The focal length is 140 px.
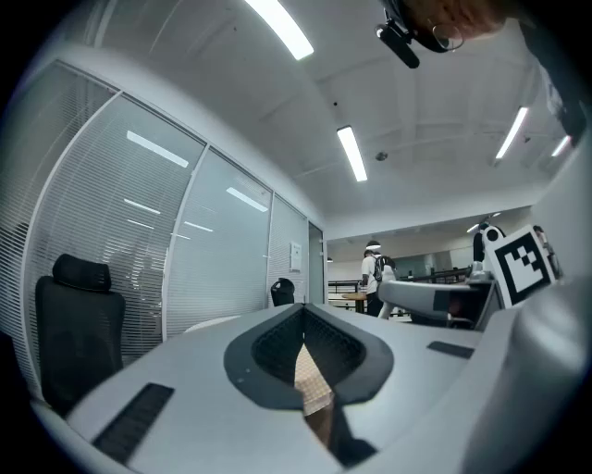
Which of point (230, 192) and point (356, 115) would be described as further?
point (356, 115)

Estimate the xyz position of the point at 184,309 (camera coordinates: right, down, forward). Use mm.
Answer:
(-868, 566, 829)

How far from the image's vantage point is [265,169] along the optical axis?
1.919 m

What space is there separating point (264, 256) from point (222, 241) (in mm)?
570

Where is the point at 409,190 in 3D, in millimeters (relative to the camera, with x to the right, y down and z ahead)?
(2800, -1154, 2868)

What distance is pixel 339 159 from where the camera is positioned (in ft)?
8.922

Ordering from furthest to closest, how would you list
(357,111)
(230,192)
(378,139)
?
(378,139)
(357,111)
(230,192)

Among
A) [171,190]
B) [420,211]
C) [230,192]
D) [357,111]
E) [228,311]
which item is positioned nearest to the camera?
[171,190]

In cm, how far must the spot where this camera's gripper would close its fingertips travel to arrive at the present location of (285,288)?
135.3

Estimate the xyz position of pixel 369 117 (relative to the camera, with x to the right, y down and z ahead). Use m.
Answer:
(1.209, -2.004, 1.771)

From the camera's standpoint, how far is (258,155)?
5.927ft

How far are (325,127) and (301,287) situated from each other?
2.808m

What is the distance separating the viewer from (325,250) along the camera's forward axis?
3428mm

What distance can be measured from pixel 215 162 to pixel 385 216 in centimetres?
348.5

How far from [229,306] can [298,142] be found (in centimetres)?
281.3

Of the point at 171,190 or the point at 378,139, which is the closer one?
the point at 171,190

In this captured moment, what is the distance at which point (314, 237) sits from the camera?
10.444 feet

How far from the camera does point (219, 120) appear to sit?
4.083 feet

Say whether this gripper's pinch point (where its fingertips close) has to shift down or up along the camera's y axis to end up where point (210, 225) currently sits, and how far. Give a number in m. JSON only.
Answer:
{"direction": "up", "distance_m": 0.151}

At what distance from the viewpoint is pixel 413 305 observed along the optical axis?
3.96 inches

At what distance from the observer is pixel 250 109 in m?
1.671

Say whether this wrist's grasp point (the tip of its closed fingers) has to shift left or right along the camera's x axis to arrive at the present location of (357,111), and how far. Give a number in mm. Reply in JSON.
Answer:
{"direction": "right", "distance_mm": 963}

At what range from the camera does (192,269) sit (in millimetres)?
957

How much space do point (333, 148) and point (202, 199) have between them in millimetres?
2527

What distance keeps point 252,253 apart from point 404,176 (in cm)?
389.3

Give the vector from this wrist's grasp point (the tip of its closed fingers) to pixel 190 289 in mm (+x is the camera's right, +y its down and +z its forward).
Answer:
(-854, 366, 796)

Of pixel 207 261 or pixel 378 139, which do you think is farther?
pixel 378 139
